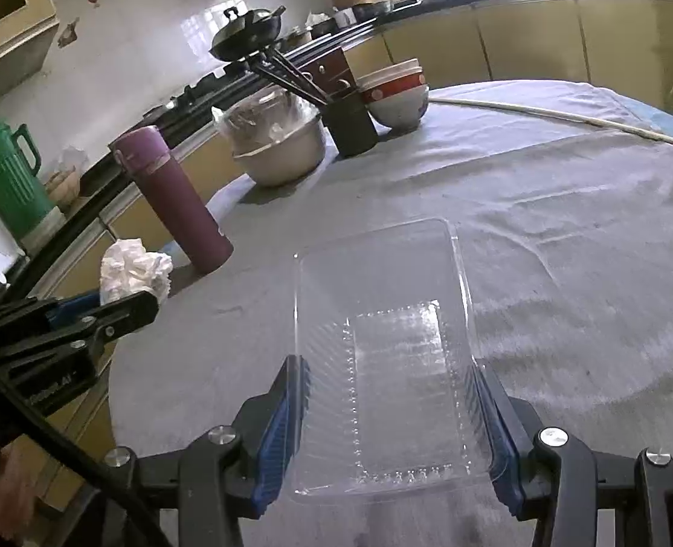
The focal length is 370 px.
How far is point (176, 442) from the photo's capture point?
29.8cm

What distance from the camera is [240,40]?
1119 mm

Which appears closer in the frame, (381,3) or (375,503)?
(375,503)

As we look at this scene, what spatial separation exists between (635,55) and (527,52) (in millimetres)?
462

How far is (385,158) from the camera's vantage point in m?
0.538

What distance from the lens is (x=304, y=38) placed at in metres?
1.452

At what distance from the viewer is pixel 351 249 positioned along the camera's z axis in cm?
17.6

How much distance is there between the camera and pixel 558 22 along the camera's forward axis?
98.6 cm

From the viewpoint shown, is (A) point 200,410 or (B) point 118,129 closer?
(A) point 200,410

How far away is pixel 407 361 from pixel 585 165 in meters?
0.355

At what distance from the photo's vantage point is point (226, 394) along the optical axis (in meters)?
0.318

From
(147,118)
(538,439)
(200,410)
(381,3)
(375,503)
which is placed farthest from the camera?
(381,3)

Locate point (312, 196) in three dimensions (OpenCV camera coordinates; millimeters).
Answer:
(-37, -113, 543)

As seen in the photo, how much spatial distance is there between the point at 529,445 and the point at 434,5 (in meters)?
1.655

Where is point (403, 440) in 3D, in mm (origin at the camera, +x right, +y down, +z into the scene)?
(22, 58, 117)

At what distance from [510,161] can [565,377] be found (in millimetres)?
293

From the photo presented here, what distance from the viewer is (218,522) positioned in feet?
0.178
